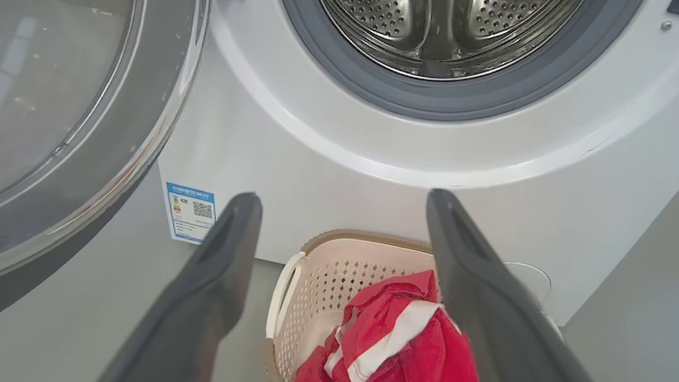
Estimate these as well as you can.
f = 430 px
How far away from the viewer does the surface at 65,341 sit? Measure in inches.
20.3 in.
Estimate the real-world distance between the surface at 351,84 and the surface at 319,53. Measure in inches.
2.0 in.
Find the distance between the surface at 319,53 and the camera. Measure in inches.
17.7 in.
